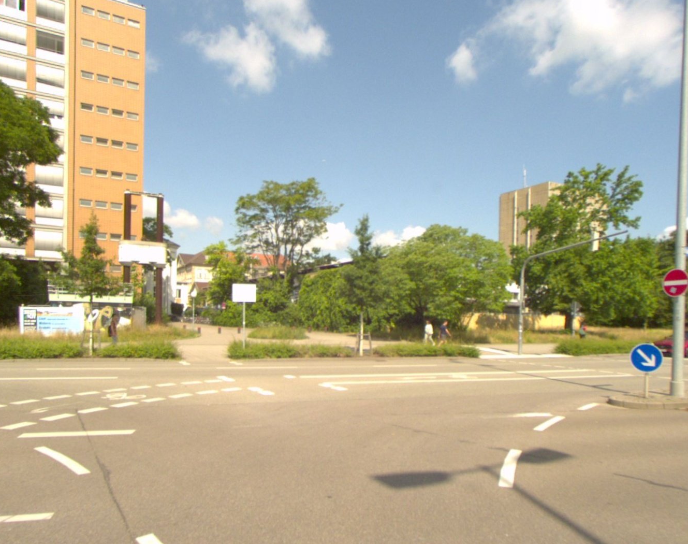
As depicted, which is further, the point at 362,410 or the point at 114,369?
the point at 114,369

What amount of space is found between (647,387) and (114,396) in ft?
45.7

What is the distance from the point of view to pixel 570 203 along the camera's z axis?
45.4 m

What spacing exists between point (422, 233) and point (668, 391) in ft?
76.4

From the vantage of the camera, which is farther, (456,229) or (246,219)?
(246,219)

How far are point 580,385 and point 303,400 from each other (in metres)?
8.13

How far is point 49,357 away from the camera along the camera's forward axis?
1813 cm

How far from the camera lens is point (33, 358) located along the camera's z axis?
17.7 meters

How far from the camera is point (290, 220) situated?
2308 inches

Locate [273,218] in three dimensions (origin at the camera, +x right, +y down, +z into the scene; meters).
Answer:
(-8.21, -5.77, 53.48)

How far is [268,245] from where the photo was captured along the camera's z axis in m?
55.6

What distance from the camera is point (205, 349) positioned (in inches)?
952

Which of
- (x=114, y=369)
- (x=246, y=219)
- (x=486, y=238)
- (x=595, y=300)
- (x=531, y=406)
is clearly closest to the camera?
(x=531, y=406)

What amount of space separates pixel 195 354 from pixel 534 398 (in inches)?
636

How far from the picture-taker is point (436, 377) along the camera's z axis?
575 inches

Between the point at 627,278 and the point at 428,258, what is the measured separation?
2015cm

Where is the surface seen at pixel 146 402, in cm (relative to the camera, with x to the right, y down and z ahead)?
(-429, 281, 966)

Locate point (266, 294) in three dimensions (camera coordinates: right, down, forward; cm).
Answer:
(-905, 261, 5329)

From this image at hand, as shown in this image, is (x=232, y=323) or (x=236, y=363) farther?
(x=232, y=323)

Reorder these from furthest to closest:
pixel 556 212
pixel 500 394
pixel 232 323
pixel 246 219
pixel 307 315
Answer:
pixel 232 323 > pixel 246 219 > pixel 307 315 > pixel 556 212 > pixel 500 394

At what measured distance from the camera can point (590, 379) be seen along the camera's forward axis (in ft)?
48.6

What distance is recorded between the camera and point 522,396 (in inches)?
427

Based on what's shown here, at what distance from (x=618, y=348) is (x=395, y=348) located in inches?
553
